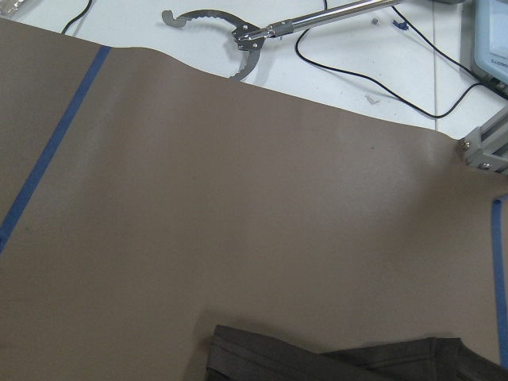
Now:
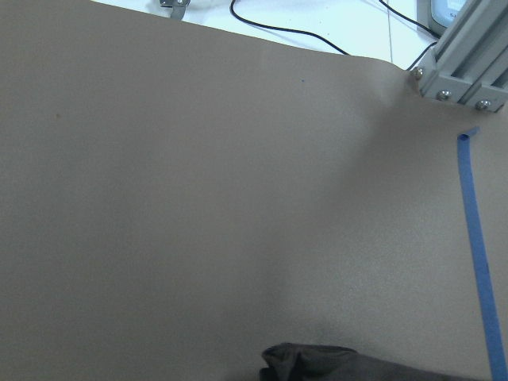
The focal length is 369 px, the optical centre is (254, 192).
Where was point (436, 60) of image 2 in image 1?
[482, 139]
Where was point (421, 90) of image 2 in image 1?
[467, 159]
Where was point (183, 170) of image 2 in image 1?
[287, 224]
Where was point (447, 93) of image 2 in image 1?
[487, 165]
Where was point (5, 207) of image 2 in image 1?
[169, 251]
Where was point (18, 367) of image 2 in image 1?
[194, 365]
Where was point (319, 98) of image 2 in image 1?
[385, 163]
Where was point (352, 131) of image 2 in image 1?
[410, 194]
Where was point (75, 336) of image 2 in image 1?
[227, 346]
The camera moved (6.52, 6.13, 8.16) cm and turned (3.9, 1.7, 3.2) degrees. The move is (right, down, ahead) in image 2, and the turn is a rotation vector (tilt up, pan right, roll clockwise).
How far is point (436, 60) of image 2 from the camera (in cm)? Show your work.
In image 1: (482, 139)
Lens distortion: small
Without the rotation = (482, 139) rotated by (-3.9, -1.7, -3.2) degrees = (463, 153)
Disparity in y = 153 − 60 = 93 px
Pixels from centre = 153 − 192 = -39 px
Depth = (focal length × move down − pixels from centre × move ahead) ÷ disparity = (369 × 6.13 − (-39) × 8.16) ÷ 93 = (2261.97 − (-318.24)) ÷ 93 = 2580.21 ÷ 93 = 27.7 cm
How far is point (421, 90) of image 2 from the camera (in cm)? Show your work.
In image 1: (467, 159)
Lens distortion: small
Without the rotation = (467, 159) rotated by (-3.9, -1.7, -3.2) degrees = (450, 173)
Disparity in y = 173 − 90 = 83 px
Pixels from centre = 173 − 192 = -19 px
Depth = (focal length × move down − pixels from centre × move ahead) ÷ disparity = (369 × 6.13 − (-19) × 8.16) ÷ 83 = (2261.97 − (-155.04)) ÷ 83 = 2417.01 ÷ 83 = 29.1 cm
